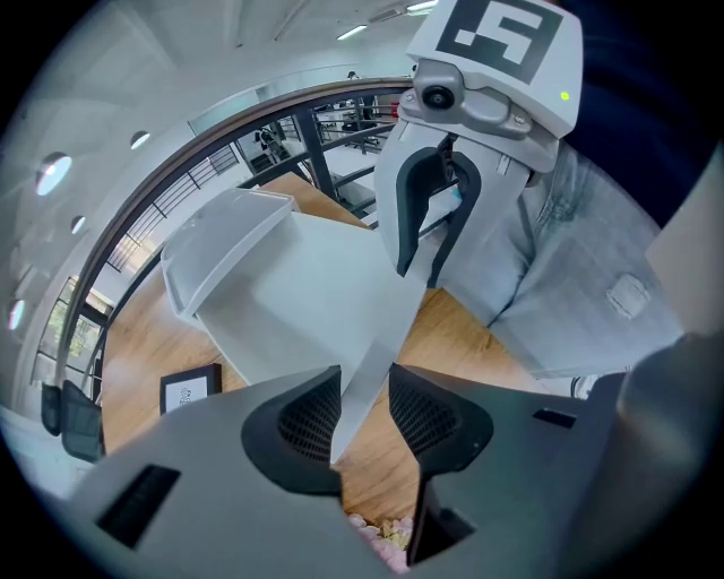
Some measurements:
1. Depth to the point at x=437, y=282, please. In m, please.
0.110m
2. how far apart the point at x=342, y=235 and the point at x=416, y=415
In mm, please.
150mm
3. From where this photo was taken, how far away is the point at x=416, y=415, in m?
0.068m
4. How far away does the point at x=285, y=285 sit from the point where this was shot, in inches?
6.7in
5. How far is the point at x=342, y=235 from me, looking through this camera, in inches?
6.2in
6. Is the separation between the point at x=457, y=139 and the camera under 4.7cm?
No
